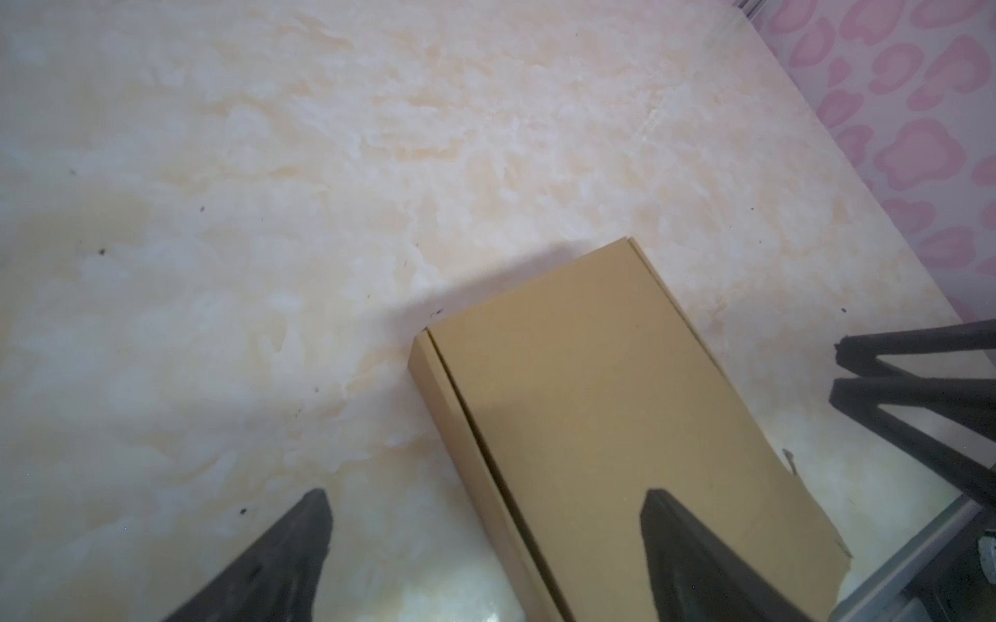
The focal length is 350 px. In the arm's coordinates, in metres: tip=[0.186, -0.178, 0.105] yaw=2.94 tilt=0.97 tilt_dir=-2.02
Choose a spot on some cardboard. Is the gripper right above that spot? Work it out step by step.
Cardboard: at (582, 400)
Going straight down, the gripper lands at: (422, 502)
Gap right in the image ≈ 0.064 m
Gap up in the image ≈ 0.041 m
Image right, in the arm's axes = (cos(yaw), sin(yaw)) = (cos(2.94), sin(2.94)) = (-0.980, 0.200)
Image up, in the arm's axes = (-sin(yaw), cos(yaw)) = (-0.200, -0.980)
Move = gap right × image right + gap up × image up = 0.064 × (-0.980, 0.200) + 0.041 × (-0.200, -0.980) = (-0.071, -0.027) m
Target = tip + move = (0.186, -0.178) + (-0.071, -0.027) = (0.115, -0.205) m
Length of the move = √((-0.071)² + (-0.027)²) = 0.076 m
Lined up (within 0.02 m)? 0.076 ≥ 0.02, so no
